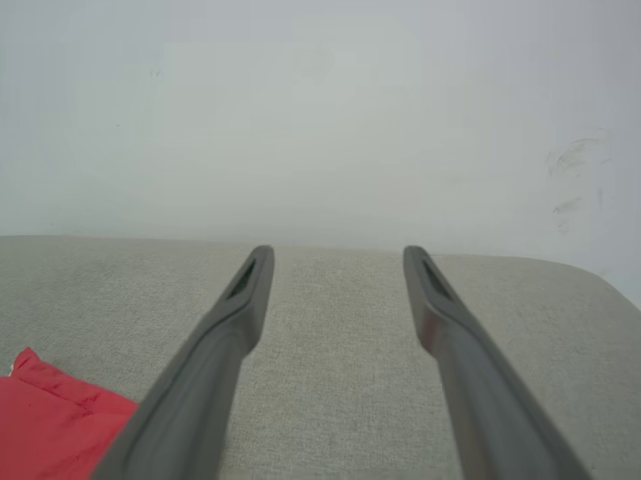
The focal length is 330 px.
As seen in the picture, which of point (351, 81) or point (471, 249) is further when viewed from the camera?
point (471, 249)

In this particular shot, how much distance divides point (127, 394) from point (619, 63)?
30.38 inches

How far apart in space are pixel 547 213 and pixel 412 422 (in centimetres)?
52.3

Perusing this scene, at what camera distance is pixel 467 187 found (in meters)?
0.590

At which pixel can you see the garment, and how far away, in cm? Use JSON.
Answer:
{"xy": [8, 427], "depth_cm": 24.2}

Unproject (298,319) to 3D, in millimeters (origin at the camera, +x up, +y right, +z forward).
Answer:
(-84, -23, 349)

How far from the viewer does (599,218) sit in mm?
572

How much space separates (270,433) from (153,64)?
2.077 feet

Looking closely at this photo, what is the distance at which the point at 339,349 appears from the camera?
0.312 m

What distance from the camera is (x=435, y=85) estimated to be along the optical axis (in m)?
0.526

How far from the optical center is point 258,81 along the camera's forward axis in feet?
1.871

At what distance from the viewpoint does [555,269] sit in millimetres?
451

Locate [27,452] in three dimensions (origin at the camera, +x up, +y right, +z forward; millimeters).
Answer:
(-152, -209, 228)

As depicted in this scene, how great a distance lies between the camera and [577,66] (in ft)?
1.569

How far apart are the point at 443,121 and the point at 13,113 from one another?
87.4 cm

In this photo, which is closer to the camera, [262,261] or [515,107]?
[262,261]

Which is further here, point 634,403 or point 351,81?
point 351,81

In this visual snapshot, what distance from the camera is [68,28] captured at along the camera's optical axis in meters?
0.583
